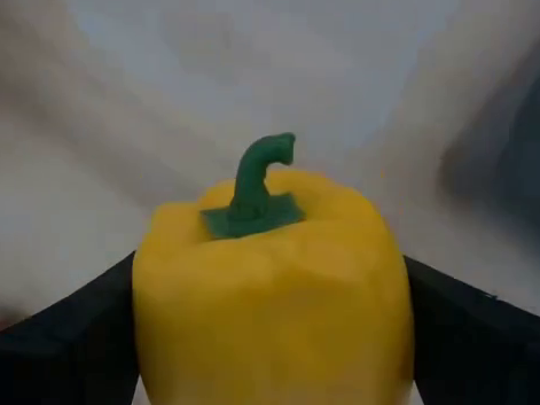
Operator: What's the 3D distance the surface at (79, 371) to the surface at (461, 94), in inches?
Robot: approx 8.8in
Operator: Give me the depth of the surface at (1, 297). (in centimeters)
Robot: I'd say 24.7cm.
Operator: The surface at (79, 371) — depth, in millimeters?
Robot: 59mm or so.
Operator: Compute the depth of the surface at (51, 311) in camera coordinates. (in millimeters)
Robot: 66mm or so.
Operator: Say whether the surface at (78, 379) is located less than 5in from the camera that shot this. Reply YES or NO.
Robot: YES
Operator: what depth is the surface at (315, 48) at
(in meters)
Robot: That's 0.218m.
